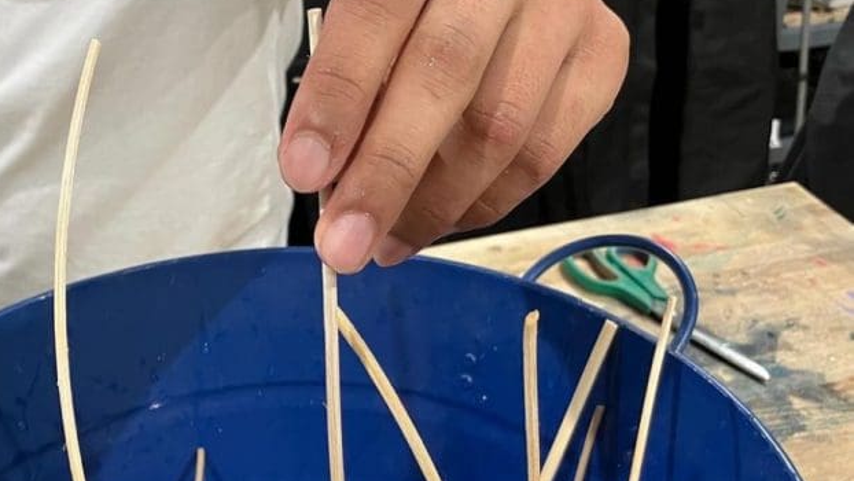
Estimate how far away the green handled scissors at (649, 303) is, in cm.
69.2
